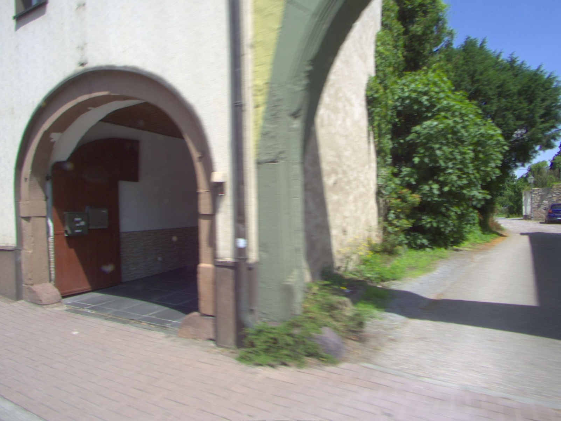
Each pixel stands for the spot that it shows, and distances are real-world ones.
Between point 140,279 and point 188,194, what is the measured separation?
8.00ft

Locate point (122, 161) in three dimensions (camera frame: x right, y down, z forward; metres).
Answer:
(-3.27, -0.97, 7.15)

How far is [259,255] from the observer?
11.5 feet

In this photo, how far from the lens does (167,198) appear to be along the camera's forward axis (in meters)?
8.31

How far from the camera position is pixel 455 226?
378 inches

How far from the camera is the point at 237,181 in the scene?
3.37 meters

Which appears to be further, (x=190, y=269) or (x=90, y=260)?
(x=190, y=269)

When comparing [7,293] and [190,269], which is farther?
[190,269]

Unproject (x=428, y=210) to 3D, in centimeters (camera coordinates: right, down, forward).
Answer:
(425, 1, 983)

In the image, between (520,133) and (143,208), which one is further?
(520,133)

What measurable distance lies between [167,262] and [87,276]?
2061mm

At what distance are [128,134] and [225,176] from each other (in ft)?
16.0

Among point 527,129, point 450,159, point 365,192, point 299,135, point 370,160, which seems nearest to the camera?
point 299,135

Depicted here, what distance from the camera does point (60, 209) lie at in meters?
6.00

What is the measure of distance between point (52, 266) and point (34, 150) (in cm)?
192

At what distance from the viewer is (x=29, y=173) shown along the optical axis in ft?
18.3

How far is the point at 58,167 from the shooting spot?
5.98 m

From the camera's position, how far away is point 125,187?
735cm

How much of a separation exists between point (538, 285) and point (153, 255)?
7.59m

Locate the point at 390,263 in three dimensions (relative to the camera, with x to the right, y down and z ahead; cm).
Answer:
(227, 105, 710)

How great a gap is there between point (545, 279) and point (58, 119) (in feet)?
27.9

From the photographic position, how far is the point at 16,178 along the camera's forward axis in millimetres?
5671

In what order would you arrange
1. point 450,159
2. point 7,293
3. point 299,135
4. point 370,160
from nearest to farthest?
1. point 299,135
2. point 7,293
3. point 370,160
4. point 450,159
